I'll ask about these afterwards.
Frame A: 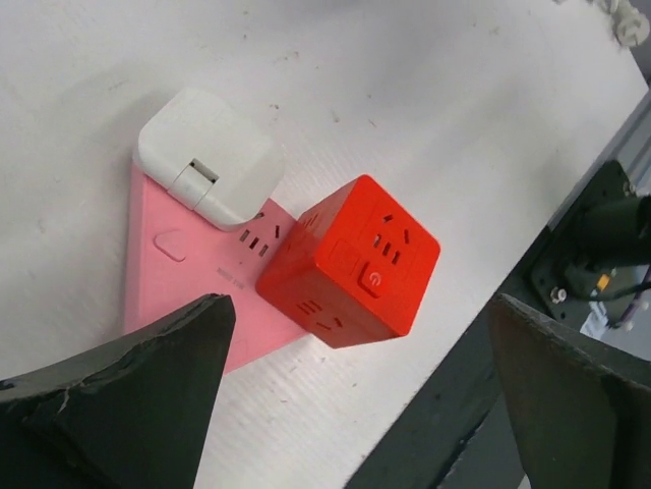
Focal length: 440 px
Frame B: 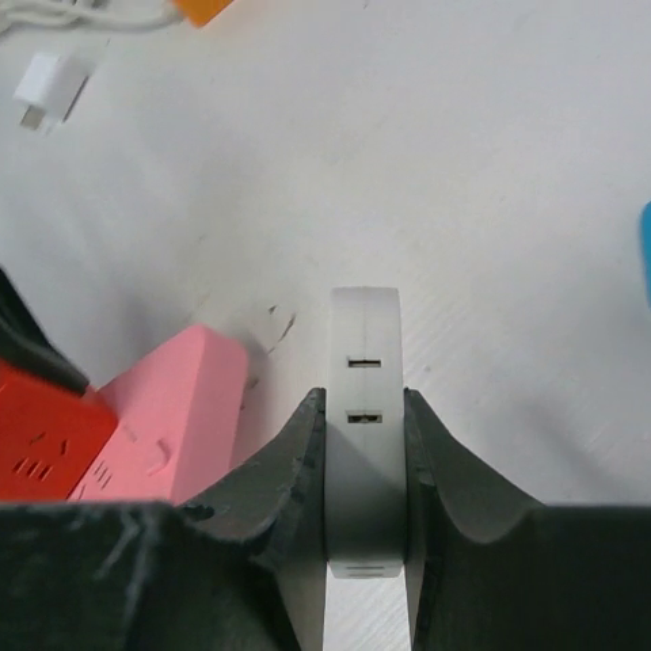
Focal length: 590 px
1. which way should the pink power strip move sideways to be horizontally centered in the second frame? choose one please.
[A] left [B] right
B
